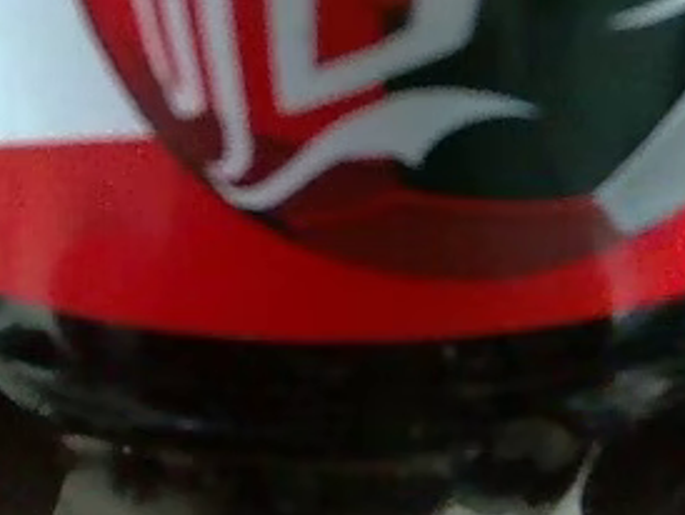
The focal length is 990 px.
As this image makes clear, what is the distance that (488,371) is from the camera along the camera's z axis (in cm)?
5.1

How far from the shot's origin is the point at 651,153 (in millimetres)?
47

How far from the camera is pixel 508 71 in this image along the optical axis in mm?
42

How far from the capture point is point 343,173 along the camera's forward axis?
4.4 cm

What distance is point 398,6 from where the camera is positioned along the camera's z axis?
0.040 m

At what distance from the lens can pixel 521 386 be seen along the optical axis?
0.052 m

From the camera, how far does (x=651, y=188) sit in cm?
4.8

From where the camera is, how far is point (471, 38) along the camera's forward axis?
0.041 m

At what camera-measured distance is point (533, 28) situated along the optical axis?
4.1 cm
